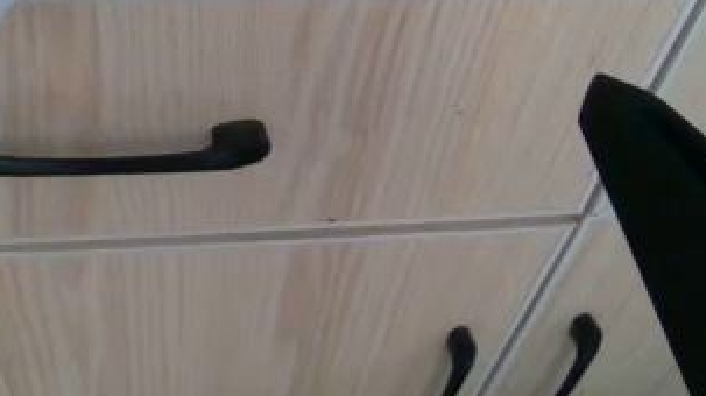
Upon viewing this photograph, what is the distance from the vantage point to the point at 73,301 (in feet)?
1.107

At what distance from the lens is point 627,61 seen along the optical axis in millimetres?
295

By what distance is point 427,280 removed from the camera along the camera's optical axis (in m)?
0.380

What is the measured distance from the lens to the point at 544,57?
0.283 m

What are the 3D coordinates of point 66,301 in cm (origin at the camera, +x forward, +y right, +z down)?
(33.7, -12.9, 4.7)

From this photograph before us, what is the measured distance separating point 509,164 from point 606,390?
0.262 metres

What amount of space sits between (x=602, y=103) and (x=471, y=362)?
31.6 cm

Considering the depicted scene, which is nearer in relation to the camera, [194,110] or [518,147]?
[194,110]

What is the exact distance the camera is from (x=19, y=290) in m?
0.324

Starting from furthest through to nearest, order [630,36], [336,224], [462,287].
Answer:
1. [462,287]
2. [336,224]
3. [630,36]

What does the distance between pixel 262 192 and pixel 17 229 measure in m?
0.099

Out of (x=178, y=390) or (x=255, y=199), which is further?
(x=178, y=390)

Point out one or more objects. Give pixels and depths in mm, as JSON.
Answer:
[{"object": "drawers", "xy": [425, 115], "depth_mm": 291}]

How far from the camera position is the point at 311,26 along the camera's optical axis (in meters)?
0.248

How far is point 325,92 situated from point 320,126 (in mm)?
17

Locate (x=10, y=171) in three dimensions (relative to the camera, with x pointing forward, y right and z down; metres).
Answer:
(0.250, -0.117, -0.009)

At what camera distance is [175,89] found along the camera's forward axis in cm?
25.5

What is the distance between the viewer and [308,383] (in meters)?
0.437
